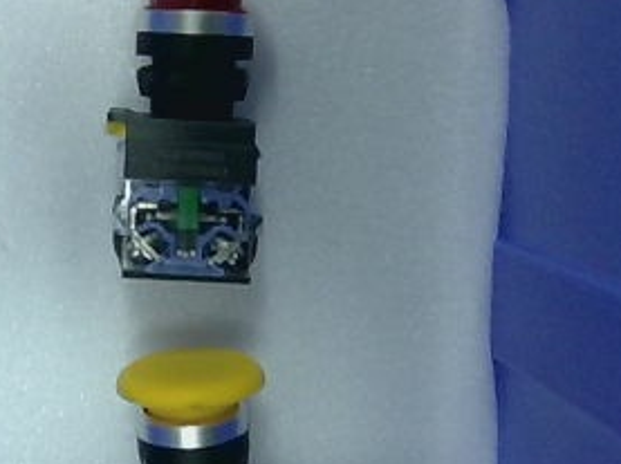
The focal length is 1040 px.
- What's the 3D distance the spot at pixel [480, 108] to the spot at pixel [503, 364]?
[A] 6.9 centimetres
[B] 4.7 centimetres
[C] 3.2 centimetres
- A
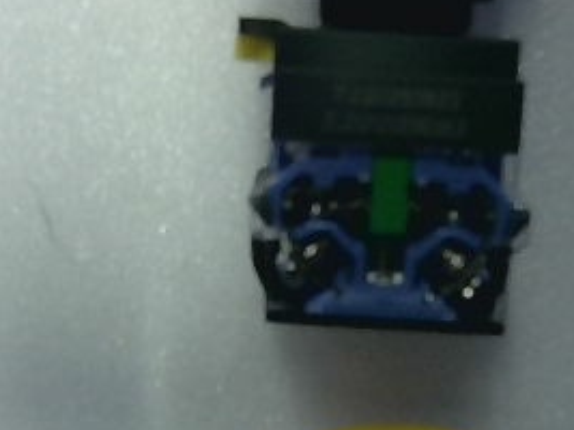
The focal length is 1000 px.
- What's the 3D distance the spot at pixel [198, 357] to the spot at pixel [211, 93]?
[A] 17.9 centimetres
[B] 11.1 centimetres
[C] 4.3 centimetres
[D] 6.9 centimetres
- C
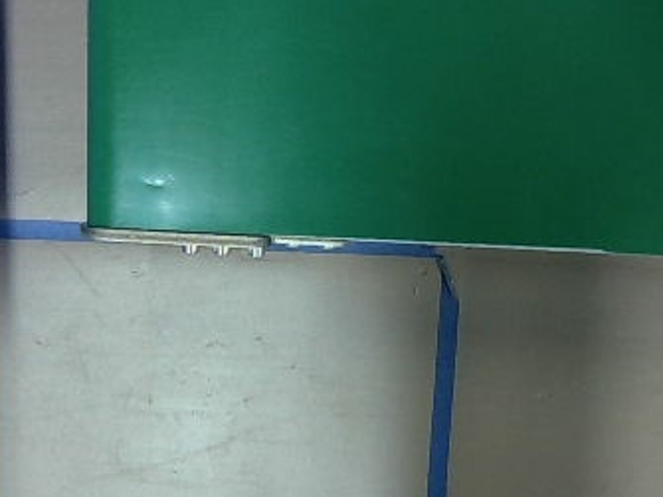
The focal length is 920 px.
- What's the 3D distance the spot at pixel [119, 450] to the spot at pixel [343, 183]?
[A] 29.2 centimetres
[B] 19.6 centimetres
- B
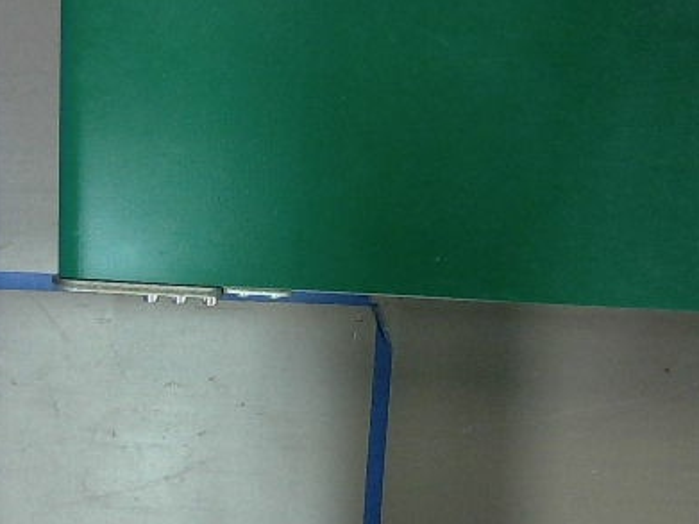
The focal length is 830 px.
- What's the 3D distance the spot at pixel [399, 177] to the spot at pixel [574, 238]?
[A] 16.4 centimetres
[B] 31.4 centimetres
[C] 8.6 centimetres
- C
